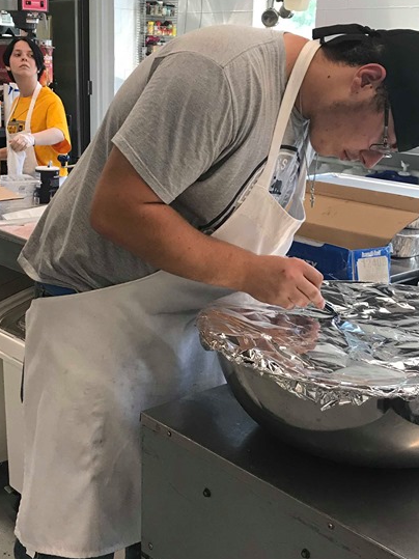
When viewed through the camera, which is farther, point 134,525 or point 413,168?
point 413,168

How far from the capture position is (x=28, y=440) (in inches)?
59.2

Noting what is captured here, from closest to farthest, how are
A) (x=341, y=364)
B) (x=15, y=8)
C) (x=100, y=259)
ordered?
(x=341, y=364) → (x=100, y=259) → (x=15, y=8)

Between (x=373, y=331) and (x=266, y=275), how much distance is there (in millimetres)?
223

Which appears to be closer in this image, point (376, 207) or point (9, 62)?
point (376, 207)

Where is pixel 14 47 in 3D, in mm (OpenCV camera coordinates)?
(-936, -1112, 3598)

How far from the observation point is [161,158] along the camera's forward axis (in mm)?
1157

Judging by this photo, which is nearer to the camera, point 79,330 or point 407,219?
point 79,330

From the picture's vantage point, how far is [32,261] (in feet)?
4.71

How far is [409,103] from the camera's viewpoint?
1.19m

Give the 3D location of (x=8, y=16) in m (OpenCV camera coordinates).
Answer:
(-1.32, -1.74, 4.94)

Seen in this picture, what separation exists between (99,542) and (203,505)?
37 cm

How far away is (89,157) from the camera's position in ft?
4.46

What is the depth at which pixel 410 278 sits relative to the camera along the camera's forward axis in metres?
1.87

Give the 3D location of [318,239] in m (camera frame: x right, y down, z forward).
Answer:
(0.29, -0.11, 2.02)

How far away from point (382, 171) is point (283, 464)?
339cm

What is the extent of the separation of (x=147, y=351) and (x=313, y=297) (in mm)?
378

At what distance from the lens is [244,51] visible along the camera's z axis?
120cm

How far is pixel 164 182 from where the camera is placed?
1171 millimetres

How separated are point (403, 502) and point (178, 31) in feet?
19.4

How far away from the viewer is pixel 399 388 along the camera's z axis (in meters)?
0.97

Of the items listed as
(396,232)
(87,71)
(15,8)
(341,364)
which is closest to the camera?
(341,364)

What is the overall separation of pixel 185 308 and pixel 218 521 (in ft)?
1.34
